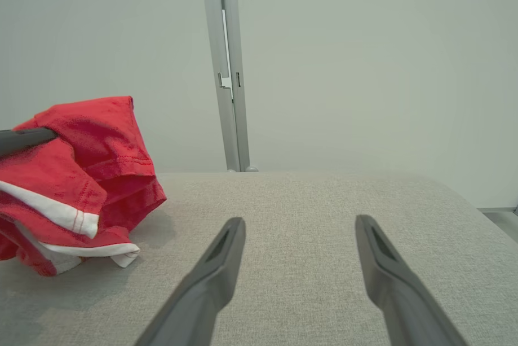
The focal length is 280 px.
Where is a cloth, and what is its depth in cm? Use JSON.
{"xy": [61, 198], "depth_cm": 20.6}
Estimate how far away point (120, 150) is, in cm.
25.4
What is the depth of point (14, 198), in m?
0.189
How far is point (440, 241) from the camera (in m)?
0.318
